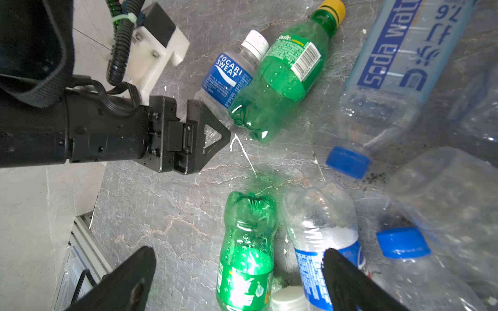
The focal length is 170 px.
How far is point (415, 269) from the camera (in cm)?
13.0
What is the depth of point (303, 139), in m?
0.212
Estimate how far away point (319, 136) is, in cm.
20.4
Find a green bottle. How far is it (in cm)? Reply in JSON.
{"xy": [280, 80], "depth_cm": 17.0}
